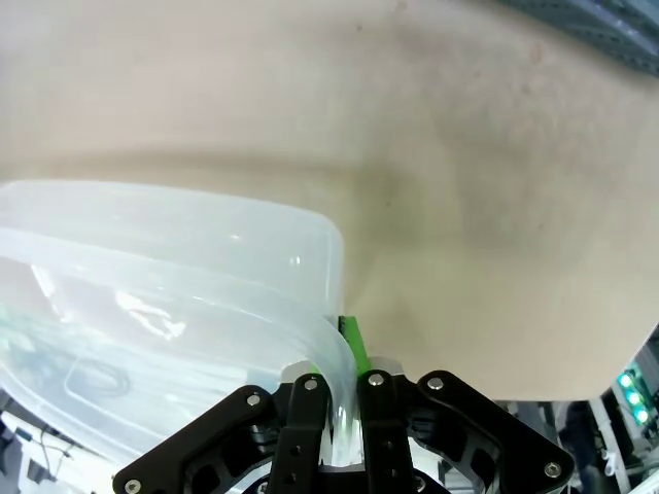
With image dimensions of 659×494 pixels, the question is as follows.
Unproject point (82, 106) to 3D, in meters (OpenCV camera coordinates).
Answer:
(-0.162, -0.097, 0.194)

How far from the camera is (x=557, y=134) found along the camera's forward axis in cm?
18.3

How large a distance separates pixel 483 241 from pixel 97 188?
0.259 metres

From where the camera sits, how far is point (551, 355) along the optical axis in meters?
0.277

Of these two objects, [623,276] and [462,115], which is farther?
[623,276]

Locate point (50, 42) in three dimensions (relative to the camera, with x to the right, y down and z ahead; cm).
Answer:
(-18.6, -14.1, 16.9)

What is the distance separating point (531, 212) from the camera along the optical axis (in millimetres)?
211

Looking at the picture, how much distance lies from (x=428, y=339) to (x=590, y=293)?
13.5cm

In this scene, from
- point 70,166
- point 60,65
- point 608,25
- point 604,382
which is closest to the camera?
point 608,25

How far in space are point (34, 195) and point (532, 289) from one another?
38.3cm

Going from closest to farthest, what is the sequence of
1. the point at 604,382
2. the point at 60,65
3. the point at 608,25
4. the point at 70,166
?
the point at 608,25 < the point at 60,65 < the point at 70,166 < the point at 604,382

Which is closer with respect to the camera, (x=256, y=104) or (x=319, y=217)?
(x=256, y=104)

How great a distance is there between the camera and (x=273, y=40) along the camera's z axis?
172 millimetres

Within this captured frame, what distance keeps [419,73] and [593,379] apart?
0.328 metres

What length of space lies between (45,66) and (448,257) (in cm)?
30.5

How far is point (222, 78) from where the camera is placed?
0.185 metres

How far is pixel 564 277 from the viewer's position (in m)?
0.234

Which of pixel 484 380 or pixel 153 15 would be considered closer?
pixel 153 15

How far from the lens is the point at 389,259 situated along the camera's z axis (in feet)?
0.782

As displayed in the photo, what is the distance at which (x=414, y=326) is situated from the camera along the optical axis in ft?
0.877

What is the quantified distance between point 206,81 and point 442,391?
190mm

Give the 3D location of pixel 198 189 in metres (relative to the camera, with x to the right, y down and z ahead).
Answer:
(-0.082, -0.040, 0.221)

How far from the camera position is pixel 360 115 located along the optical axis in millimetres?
191
